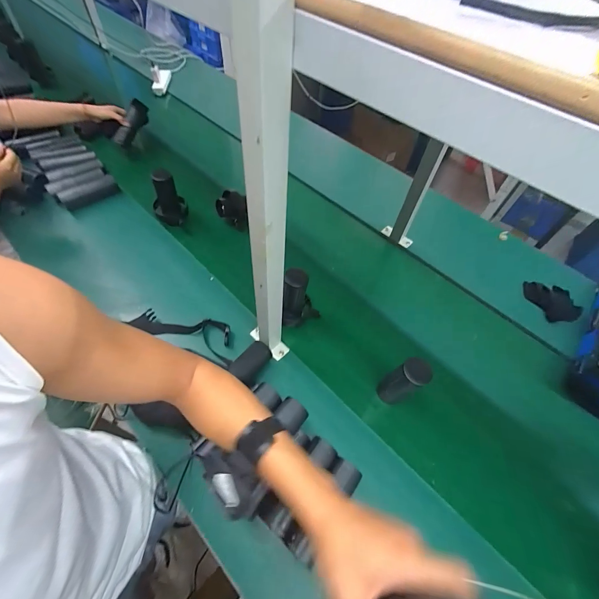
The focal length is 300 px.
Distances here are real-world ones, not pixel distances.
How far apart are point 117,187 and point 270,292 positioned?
2.583 feet

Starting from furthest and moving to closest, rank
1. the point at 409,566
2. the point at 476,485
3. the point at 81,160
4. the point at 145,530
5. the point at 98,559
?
1. the point at 81,160
2. the point at 476,485
3. the point at 145,530
4. the point at 98,559
5. the point at 409,566

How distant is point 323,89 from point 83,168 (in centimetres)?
137.0

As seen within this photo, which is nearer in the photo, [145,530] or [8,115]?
[145,530]

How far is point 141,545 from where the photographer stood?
1.459ft

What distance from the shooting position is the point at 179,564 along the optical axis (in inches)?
44.20

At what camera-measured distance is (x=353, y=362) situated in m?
0.729

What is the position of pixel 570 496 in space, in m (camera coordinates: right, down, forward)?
(0.582, 0.422, 0.645)

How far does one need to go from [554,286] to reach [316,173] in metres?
1.010

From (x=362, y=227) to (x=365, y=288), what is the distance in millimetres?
202

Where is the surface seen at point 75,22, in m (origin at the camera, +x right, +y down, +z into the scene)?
(-1.383, -1.713, 1.861)

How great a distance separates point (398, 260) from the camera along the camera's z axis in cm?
96.6

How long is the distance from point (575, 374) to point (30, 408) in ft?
3.225

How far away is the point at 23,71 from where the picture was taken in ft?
4.494

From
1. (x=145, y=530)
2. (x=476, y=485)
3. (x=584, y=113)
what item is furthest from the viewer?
(x=476, y=485)

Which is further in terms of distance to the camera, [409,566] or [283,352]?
[283,352]

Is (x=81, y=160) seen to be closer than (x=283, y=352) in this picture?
No

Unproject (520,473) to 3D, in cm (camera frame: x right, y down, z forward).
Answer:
(49.5, 39.0, 67.6)

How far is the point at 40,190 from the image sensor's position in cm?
93.1

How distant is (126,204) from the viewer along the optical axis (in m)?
0.946

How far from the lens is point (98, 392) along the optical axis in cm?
28.2

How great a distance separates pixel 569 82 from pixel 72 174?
1214mm

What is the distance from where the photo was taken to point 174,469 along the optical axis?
57.3cm
